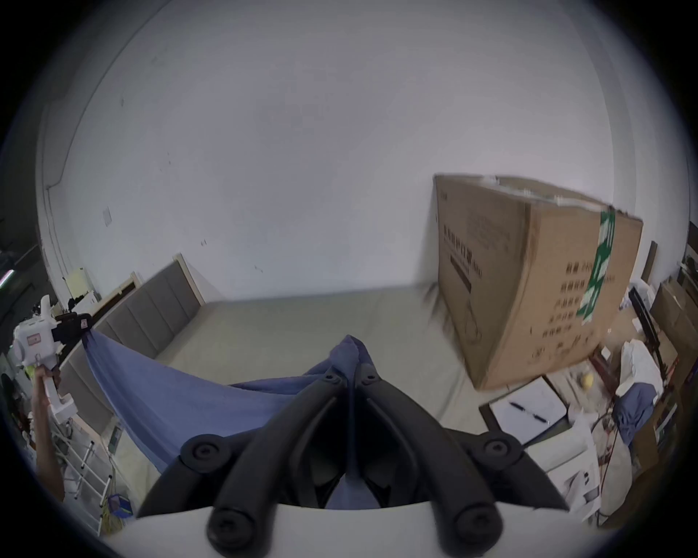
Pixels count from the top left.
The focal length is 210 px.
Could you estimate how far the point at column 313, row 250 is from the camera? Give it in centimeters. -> 97.5 centimeters
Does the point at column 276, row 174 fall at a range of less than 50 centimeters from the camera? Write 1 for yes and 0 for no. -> 0
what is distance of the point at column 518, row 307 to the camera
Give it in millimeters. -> 309 millimeters
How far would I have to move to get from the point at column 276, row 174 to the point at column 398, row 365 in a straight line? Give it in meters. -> 0.902 meters
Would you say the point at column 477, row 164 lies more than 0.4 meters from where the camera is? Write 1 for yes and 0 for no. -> 1
